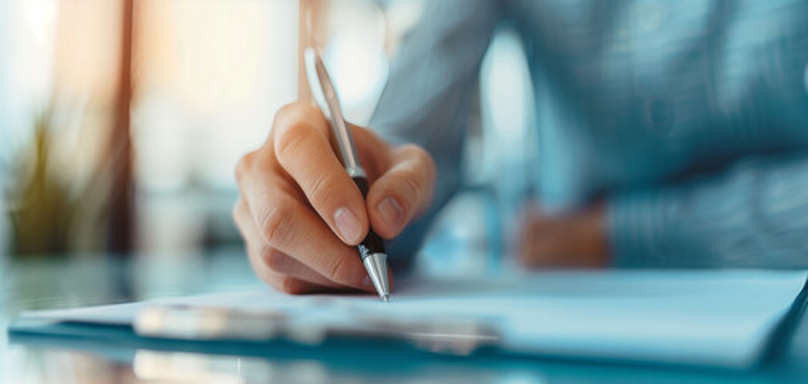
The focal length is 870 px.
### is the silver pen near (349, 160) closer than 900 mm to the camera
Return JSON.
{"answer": true}

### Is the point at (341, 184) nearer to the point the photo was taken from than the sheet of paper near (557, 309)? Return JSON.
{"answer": false}

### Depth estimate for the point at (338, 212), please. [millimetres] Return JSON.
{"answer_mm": 409}

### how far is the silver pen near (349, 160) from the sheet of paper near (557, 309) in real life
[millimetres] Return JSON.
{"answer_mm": 155}

